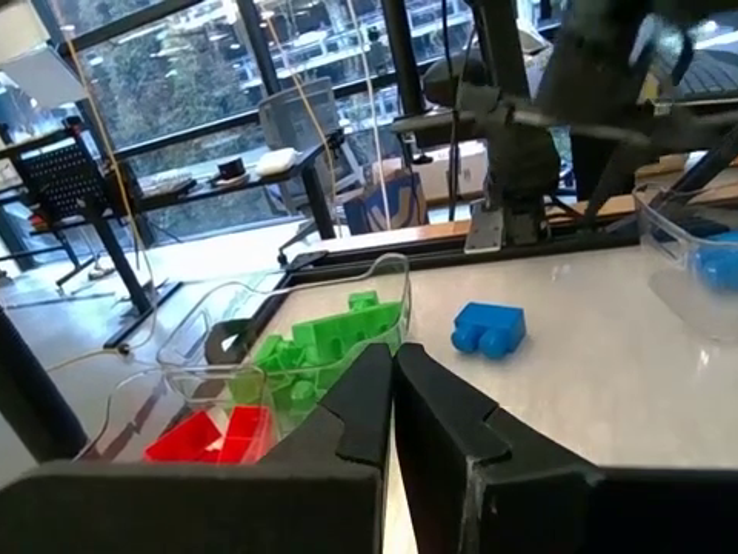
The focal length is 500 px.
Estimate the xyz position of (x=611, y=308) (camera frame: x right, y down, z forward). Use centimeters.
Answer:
(26.0, 3.4, 55.6)

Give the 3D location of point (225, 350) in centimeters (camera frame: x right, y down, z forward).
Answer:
(-19.2, 9.7, 65.1)

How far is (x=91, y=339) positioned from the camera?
2.887 meters

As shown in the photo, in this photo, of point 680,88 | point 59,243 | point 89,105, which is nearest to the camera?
point 680,88

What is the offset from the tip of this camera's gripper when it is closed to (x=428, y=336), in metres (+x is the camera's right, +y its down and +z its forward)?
(0.066, 0.049, 0.482)

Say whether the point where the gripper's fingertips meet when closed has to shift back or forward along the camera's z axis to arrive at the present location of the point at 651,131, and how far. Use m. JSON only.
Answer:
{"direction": "forward", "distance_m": 0.284}

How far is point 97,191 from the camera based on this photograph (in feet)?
7.073

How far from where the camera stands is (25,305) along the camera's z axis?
371.0 cm

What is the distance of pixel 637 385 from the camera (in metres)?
0.449

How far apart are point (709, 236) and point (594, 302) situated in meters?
0.178

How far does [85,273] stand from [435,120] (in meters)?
3.764

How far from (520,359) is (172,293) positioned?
297.8 centimetres

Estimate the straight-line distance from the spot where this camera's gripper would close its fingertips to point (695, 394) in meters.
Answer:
0.420

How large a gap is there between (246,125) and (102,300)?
5.286ft

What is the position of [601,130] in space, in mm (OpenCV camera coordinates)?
(182, -115, 404)

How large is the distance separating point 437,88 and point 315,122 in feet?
5.409

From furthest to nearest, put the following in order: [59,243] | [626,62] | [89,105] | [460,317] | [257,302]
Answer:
[59,243]
[89,105]
[257,302]
[460,317]
[626,62]

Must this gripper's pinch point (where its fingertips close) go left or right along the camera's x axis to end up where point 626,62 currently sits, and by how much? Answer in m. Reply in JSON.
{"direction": "right", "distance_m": 0.186}

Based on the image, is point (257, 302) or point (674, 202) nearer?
point (674, 202)

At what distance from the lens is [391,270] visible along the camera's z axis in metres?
0.761

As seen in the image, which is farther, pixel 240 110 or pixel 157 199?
pixel 240 110

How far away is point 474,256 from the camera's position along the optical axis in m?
0.719

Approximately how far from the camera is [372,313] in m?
0.470

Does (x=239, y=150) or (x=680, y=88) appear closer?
(x=680, y=88)

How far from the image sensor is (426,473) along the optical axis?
75mm

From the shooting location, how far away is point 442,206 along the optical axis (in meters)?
3.076

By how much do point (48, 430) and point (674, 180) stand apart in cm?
148.0
